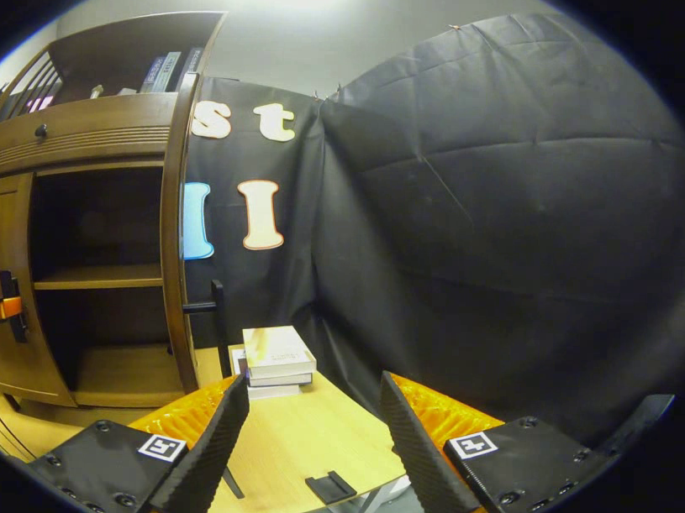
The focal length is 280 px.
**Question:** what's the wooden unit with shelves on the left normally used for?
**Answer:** Storing and displaying things

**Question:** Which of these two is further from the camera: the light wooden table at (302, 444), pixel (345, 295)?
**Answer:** Pixel (345, 295)

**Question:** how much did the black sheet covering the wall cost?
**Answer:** I can't tell its price from a photo.

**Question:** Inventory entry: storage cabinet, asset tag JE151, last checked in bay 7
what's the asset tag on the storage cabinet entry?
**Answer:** JE151

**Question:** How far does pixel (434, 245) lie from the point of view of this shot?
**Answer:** Approximately 68.8 cm

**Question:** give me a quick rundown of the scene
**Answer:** A gripper with orange and black fingers reaches over a light wooden table holding a small stack of books. A brown wooden cabinet with open shelves stands on the left. Black sheeting covers the walls behind, with some colourful letter shapes stuck on it.

